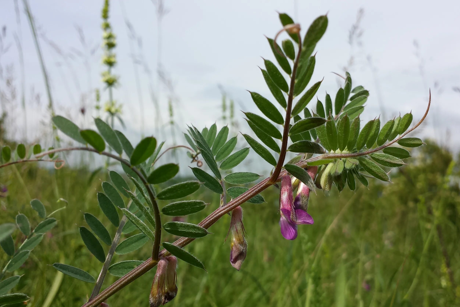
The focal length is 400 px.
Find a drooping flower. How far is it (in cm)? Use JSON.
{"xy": [291, 211], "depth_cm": 12.6}
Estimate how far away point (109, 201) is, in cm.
13.9
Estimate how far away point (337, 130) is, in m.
0.124
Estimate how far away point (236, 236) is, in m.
0.129
